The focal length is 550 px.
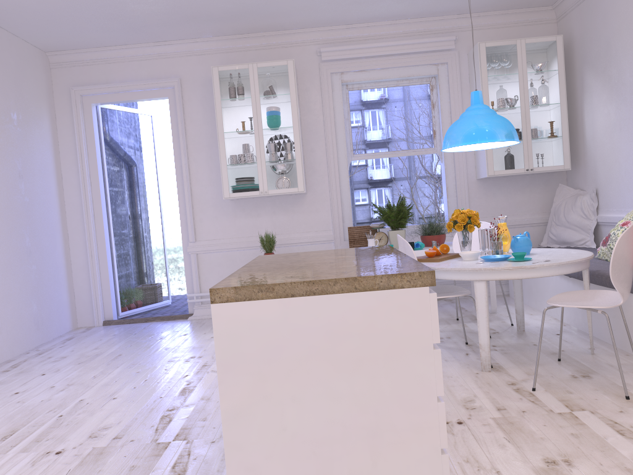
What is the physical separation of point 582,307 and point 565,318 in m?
1.70

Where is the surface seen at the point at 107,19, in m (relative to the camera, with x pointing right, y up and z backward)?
(-1.90, 1.98, -4.98)

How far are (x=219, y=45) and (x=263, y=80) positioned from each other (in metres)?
0.79

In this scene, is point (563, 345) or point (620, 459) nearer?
point (620, 459)

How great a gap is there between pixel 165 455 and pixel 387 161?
285 inches

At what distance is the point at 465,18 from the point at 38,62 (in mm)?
4399

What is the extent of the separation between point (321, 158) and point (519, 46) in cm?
222

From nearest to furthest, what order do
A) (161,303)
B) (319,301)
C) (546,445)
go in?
(319,301)
(546,445)
(161,303)

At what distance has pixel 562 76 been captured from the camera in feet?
17.5

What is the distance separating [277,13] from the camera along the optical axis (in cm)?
518

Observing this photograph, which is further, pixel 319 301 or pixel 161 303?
pixel 161 303

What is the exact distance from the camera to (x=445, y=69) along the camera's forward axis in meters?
5.77

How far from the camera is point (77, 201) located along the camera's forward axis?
5.88 meters

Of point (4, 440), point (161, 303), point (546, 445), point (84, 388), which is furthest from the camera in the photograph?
point (161, 303)

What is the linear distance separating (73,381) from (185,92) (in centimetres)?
324

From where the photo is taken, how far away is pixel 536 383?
3.00 m

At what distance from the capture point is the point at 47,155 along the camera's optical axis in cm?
561

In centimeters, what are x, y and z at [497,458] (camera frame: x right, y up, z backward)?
(72, -88, -218)

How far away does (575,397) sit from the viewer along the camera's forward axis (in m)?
2.75

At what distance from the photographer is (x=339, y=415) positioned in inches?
62.9

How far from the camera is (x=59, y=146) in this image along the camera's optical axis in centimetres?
585

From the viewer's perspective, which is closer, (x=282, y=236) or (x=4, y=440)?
(x=4, y=440)

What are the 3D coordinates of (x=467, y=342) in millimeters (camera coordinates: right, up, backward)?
(1082, -750, -3926)
